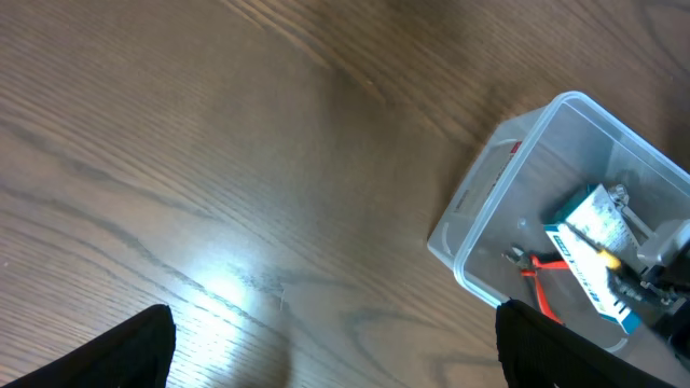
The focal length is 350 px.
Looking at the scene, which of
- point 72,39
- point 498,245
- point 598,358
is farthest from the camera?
point 498,245

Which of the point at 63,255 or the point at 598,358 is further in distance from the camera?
the point at 63,255

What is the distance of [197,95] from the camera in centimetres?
32.7

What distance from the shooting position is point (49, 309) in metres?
0.321

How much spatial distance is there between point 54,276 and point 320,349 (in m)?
0.261

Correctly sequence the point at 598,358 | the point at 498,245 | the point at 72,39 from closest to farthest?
the point at 598,358 < the point at 72,39 < the point at 498,245

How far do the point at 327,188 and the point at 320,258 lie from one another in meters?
0.071

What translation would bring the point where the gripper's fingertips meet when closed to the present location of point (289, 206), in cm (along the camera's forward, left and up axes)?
(25.1, 5.6, 2.2)

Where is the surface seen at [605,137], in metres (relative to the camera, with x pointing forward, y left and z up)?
(0.375, -0.279, 0.062)

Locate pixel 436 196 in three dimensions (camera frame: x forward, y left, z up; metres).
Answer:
(0.368, -0.093, -0.002)

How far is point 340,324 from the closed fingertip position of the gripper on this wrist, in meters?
0.285

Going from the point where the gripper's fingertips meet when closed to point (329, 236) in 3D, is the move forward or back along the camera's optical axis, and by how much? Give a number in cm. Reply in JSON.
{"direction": "forward", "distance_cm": 25.9}

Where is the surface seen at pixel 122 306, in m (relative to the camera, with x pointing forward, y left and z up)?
(0.330, 0.214, -0.107)

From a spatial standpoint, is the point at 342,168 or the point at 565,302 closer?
the point at 342,168

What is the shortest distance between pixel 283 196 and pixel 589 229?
317mm

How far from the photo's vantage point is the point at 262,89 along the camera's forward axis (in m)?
0.335

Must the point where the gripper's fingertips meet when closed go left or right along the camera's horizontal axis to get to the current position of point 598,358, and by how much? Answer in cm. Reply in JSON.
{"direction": "right", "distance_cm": 4.7}

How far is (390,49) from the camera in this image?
351 millimetres

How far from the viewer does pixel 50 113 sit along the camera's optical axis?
310 mm

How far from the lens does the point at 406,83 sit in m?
0.355

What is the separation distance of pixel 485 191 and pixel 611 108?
0.222 m

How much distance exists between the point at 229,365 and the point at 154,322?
31.1 centimetres

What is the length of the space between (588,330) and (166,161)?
0.497 meters

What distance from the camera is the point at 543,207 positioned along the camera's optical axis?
38.6cm

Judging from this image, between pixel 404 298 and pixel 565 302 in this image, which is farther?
pixel 565 302

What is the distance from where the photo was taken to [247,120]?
1.100 feet

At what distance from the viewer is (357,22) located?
0.344m
